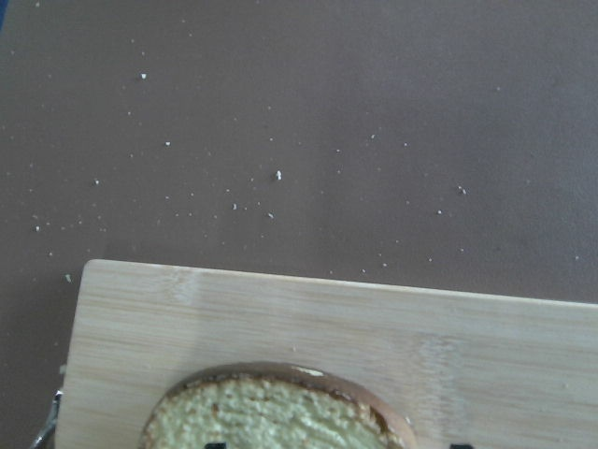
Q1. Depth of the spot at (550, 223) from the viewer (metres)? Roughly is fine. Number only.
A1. 0.18

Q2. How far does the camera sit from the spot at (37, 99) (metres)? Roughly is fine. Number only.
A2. 0.25

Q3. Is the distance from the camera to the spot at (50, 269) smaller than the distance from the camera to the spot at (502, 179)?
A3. No.

